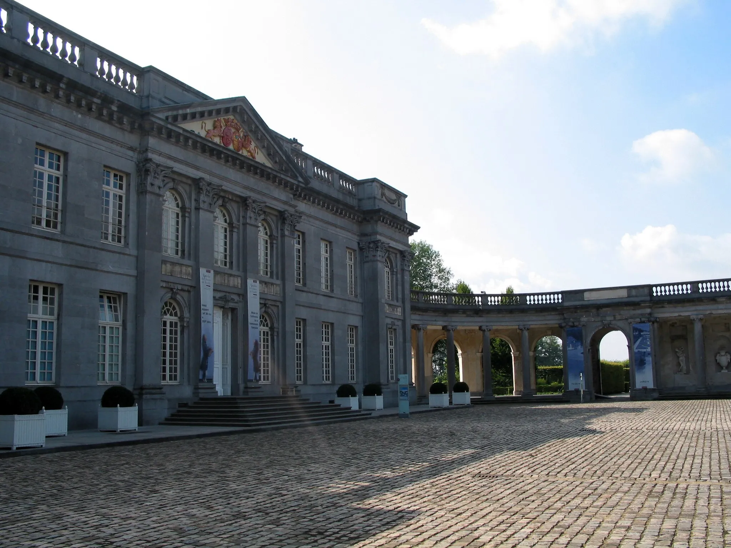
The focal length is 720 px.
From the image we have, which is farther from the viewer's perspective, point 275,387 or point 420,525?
point 275,387

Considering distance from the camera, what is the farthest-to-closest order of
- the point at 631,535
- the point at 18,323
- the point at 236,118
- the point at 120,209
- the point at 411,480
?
the point at 236,118, the point at 120,209, the point at 18,323, the point at 411,480, the point at 631,535

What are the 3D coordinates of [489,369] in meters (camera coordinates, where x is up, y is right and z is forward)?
(-6.03, 7.85, 45.47)

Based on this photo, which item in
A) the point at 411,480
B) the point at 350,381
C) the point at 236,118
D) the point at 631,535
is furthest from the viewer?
the point at 350,381

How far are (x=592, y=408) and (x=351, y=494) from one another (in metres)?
26.0

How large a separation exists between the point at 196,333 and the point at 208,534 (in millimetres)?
17409

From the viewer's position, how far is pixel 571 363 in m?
44.6

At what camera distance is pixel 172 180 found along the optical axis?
23859mm

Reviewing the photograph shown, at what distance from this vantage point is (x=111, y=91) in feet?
70.8

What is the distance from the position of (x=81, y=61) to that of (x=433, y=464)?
52.0 ft

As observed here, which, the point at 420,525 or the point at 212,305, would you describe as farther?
the point at 212,305

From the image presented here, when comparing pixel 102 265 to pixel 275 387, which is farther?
pixel 275 387

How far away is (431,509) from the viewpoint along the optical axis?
26.8ft

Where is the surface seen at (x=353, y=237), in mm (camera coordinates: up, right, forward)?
(1815, -570, 35219)

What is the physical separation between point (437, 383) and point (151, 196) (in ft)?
60.1

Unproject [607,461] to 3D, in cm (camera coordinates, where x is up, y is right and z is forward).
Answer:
(-324, 418, 1238)

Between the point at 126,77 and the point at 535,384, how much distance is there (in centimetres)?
3827

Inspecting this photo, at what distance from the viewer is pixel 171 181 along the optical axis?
23719 mm

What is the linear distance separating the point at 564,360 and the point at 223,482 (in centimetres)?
3759

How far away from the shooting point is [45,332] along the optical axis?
19.2m

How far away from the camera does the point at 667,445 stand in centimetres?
1517

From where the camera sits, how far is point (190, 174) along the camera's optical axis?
24.3m

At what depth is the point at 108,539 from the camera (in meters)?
6.91
